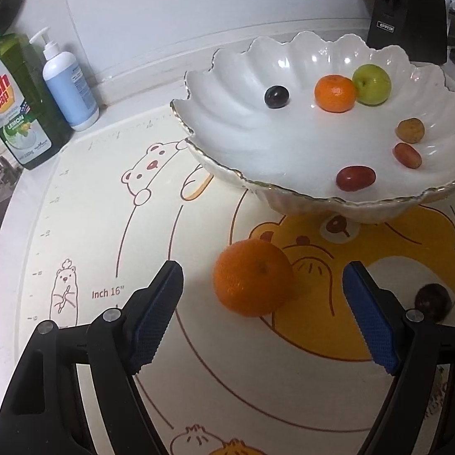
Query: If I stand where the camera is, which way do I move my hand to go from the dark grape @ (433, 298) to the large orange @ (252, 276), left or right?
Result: left
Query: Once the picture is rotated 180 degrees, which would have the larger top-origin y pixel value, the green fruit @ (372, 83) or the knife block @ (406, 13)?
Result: the knife block
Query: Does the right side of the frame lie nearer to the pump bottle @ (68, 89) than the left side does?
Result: no
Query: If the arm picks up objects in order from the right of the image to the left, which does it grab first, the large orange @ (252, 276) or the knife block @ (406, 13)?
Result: the knife block
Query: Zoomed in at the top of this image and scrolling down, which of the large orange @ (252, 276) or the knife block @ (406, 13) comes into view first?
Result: the knife block
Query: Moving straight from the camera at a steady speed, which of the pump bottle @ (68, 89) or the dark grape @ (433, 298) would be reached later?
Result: the pump bottle
